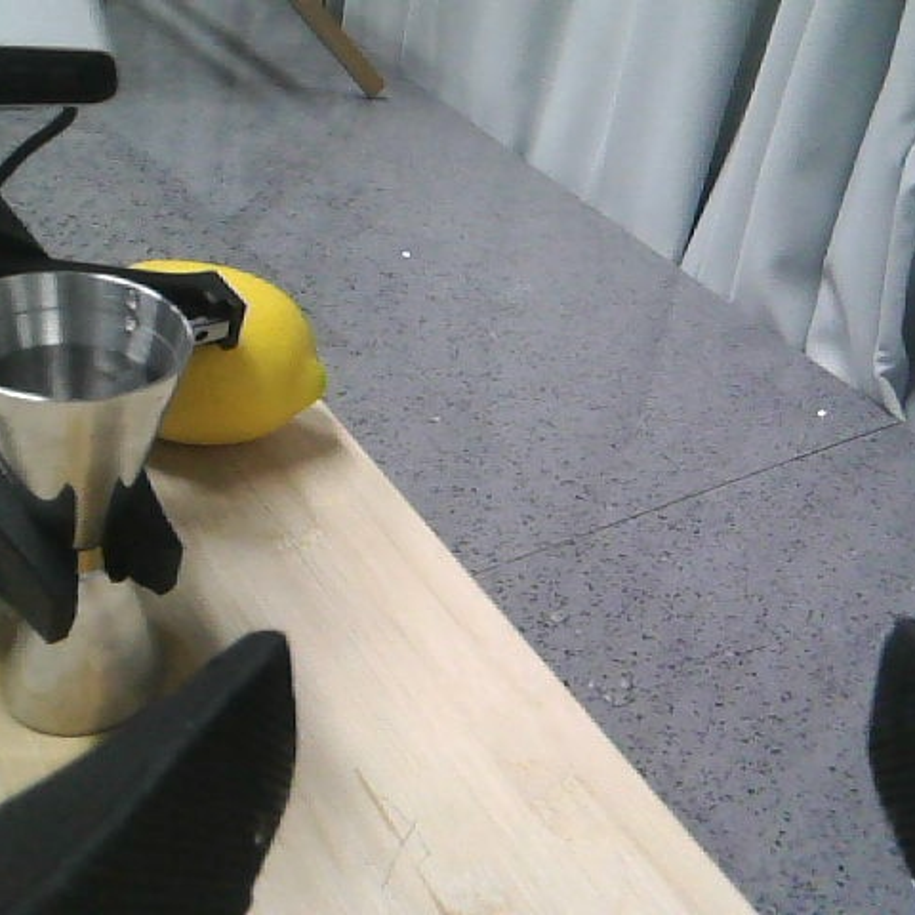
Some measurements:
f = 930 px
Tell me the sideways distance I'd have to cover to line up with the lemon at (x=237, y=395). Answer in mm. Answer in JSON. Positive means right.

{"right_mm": -122}

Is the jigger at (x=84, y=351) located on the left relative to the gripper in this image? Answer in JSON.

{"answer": true}

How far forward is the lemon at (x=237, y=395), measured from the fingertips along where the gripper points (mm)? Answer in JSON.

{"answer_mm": 211}

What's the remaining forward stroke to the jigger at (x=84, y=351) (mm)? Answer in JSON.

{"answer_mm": 103}

